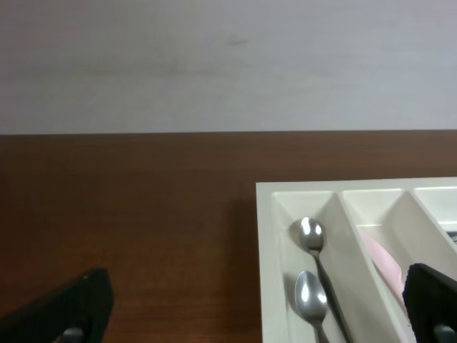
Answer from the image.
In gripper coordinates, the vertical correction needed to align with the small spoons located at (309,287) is 137 mm down.
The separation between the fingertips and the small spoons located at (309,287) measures 192 mm.
